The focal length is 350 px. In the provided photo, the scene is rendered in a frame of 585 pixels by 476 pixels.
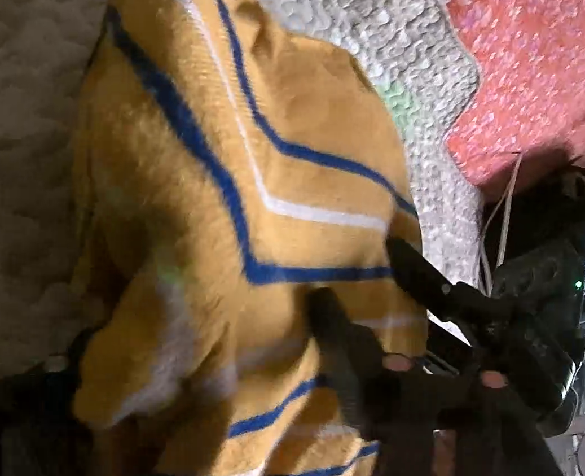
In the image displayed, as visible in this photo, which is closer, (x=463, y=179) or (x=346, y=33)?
(x=346, y=33)

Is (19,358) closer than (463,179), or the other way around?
(19,358)

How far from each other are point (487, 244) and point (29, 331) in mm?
1038

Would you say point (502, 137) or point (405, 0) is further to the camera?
point (502, 137)

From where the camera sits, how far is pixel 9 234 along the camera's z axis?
9.4 centimetres

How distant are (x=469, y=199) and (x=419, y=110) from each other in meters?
0.413

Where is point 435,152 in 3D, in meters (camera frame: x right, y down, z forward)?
(0.208, -0.114, 0.457)

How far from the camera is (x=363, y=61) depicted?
0.328 metres

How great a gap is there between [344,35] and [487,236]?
816mm

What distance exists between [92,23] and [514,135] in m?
0.784

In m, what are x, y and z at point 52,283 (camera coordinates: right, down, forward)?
(-0.084, 0.018, 0.102)

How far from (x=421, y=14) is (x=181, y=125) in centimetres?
33.9

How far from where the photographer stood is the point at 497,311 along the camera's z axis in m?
0.151

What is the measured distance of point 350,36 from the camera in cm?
30.0

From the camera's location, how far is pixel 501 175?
77.1 cm

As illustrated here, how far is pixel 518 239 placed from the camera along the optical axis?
908 mm

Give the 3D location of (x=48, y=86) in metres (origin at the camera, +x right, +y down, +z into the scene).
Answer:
(-0.110, -0.069, 0.120)

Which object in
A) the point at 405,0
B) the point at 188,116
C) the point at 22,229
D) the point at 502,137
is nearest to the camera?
the point at 188,116

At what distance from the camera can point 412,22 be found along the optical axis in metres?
0.299

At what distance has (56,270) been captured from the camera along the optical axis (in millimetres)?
105

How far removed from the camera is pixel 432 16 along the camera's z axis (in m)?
0.296

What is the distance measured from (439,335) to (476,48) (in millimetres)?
359

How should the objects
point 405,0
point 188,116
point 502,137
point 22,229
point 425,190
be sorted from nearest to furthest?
point 188,116 → point 22,229 → point 405,0 → point 425,190 → point 502,137
